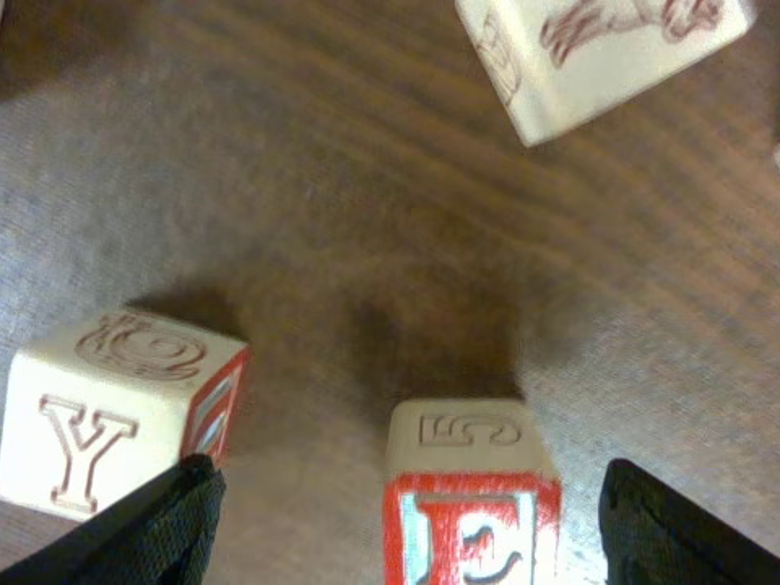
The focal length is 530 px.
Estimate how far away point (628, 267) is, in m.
0.110
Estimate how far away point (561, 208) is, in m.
0.108
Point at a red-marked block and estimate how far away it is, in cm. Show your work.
Pixel: (473, 493)
Edges: (385, 492), (559, 492)
Apparent size = 559 − 385 = 174 px
Actual size ≈ 2.9 cm
Depth = focal length × actual size / apparent size = 530 × 2.9 / 174 = 8.8 cm
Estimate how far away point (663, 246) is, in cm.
10.9
